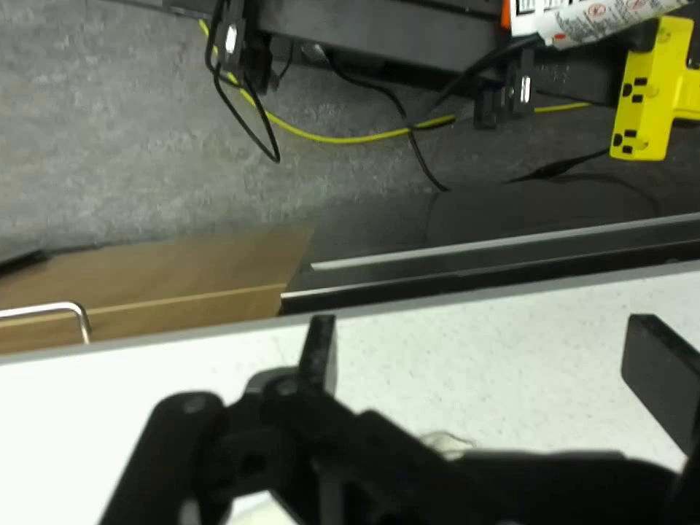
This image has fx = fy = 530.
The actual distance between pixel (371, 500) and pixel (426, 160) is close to 117.8 cm.
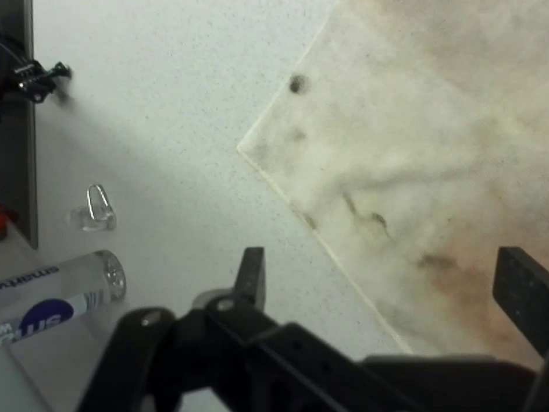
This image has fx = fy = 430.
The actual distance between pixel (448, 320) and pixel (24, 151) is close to 68.0 cm.
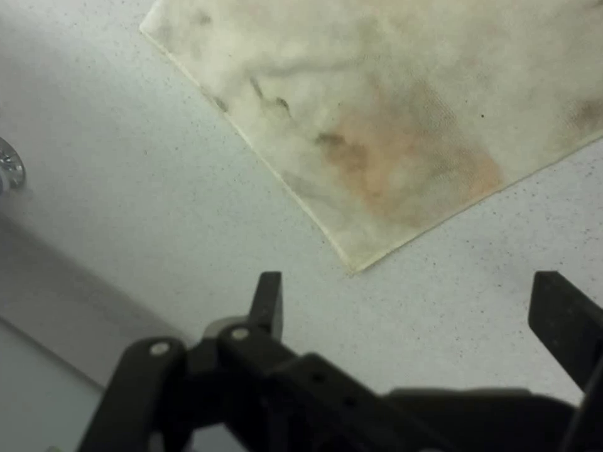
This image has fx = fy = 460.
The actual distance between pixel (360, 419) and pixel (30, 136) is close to 59.7 cm.
